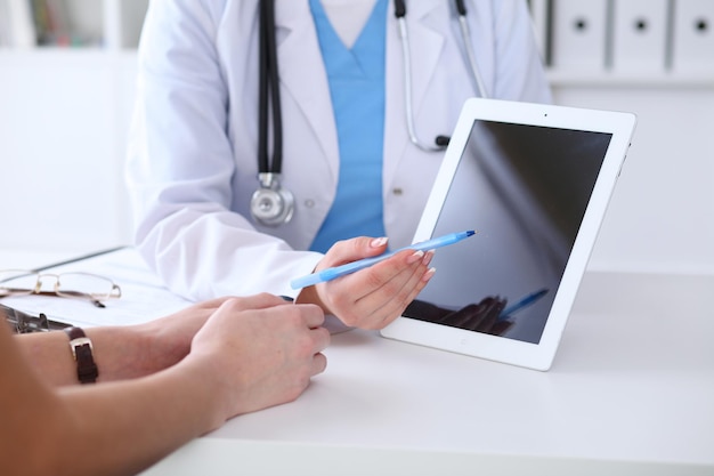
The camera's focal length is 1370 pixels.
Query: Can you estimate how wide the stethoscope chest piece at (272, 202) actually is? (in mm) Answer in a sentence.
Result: The stethoscope chest piece at (272, 202) is approximately 46 mm in width.
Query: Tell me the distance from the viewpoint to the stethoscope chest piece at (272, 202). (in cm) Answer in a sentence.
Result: The camera is separated from the stethoscope chest piece at (272, 202) by 143.3 cm.
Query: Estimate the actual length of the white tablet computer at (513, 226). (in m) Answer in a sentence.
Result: Lengthwise, the white tablet computer at (513, 226) comes in at around 0.223 m.
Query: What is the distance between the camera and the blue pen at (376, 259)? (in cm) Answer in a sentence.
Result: In camera coordinates, the blue pen at (376, 259) has a depth of 110.9 cm.
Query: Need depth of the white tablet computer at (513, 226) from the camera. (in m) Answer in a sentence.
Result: The white tablet computer at (513, 226) lies at roughly 1.158 m from the camera.
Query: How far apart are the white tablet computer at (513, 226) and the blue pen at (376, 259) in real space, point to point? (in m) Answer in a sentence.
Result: The Euclidean distance from the white tablet computer at (513, 226) to the blue pen at (376, 259) measures 0.130 m.
